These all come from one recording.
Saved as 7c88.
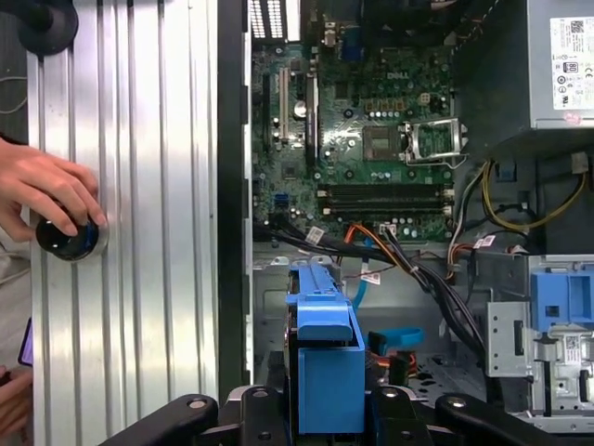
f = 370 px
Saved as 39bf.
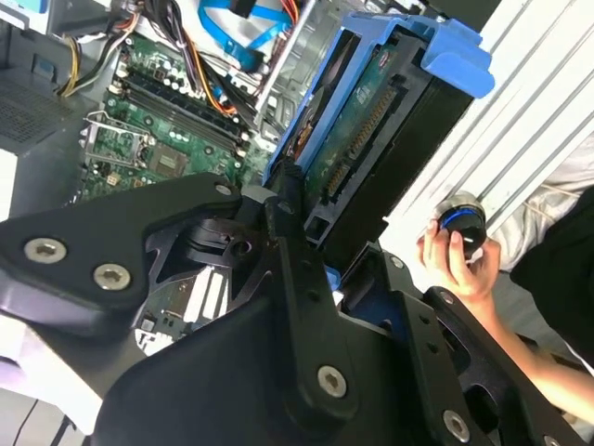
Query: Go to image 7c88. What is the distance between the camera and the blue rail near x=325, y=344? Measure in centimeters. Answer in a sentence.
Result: The blue rail near x=325, y=344 is at a depth of 11.8 cm.
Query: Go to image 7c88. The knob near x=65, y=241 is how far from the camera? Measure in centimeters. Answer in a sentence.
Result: Looking through the camera, the knob near x=65, y=241 is about 41.5 cm away.
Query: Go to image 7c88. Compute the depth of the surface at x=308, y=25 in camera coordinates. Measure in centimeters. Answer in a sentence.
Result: Seen from the camera, the surface at x=308, y=25 lies at a depth of 40.8 cm.
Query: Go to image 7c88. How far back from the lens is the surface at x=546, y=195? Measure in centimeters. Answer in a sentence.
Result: In camera coordinates, the surface at x=546, y=195 has a depth of 43.4 cm.
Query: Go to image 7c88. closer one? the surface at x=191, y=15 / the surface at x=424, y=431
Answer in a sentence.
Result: Of the surface at x=191, y=15 and the surface at x=424, y=431, nearest the camera position is the surface at x=424, y=431.
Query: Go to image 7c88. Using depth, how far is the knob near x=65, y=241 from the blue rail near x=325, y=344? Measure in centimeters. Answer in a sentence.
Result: The distance of the knob near x=65, y=241 from the blue rail near x=325, y=344 is about 40.2 cm.
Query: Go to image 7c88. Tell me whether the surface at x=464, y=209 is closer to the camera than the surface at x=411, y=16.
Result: No.
